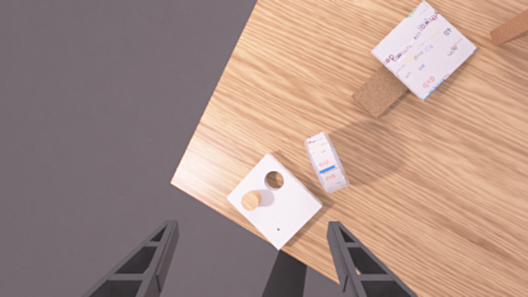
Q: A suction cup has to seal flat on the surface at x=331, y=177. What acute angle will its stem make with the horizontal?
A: 65°
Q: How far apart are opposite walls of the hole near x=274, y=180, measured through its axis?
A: 3 centimetres
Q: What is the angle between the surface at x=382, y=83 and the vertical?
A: 90°
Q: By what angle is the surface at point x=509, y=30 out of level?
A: 90°
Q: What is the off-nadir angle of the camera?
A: 12°
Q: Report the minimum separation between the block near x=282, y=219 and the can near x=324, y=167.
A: 3 centimetres
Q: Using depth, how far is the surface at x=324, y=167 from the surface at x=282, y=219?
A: 13 centimetres
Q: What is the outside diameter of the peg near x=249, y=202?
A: 3 centimetres
